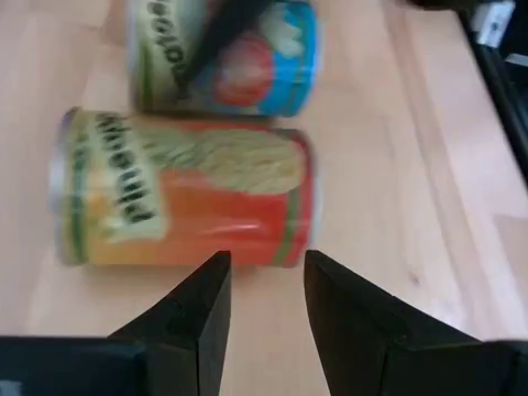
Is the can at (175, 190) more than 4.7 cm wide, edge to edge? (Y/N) Y
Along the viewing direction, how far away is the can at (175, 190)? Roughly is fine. around 14 cm
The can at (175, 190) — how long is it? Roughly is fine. around 10 cm
